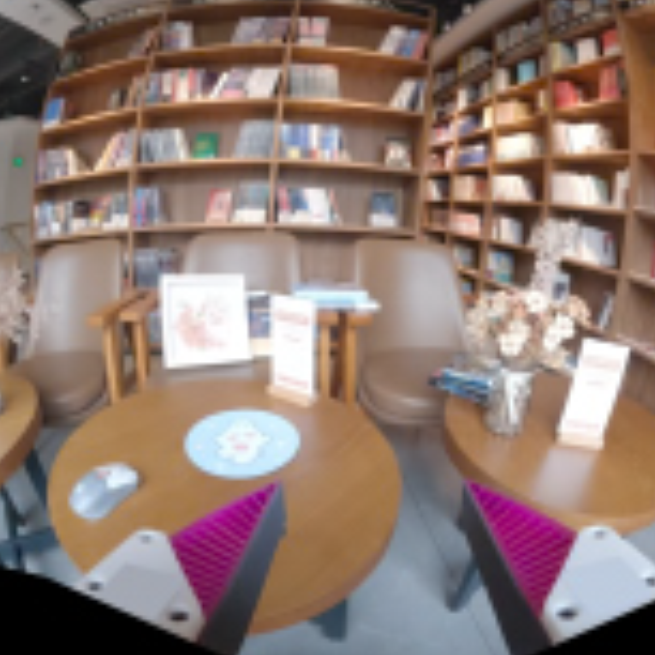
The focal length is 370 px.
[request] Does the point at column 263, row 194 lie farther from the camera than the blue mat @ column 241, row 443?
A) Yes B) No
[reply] A) Yes
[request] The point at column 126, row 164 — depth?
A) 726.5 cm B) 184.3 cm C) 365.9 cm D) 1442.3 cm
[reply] B) 184.3 cm
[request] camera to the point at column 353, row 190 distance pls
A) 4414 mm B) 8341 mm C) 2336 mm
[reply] C) 2336 mm
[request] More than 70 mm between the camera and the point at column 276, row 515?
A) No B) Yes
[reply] B) Yes
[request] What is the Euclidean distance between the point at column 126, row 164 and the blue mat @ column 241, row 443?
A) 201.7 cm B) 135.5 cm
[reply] A) 201.7 cm
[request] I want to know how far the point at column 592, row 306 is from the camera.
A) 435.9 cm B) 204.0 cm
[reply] B) 204.0 cm
